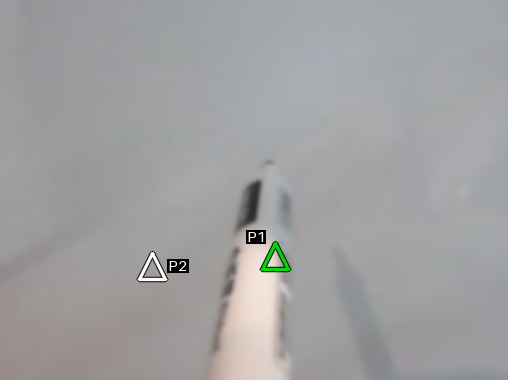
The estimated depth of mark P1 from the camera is 14.5 centimeters.
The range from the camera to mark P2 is 44.3 centimeters.
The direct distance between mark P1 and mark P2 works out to 31.0 centimeters.
